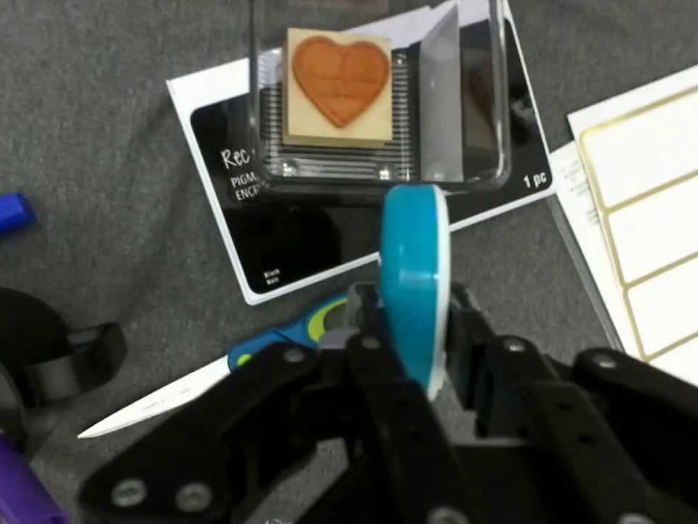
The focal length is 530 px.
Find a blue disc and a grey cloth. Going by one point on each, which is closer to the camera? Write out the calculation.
Blue disc: at (414, 230), depth ≈ 16.0 cm
Grey cloth: at (14, 102), depth ≈ 27.2 cm
Compare the depths: 16.0 < 27.2
Closer: blue disc
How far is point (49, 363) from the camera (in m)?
0.197
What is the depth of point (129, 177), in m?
0.286
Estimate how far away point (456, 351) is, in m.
0.153
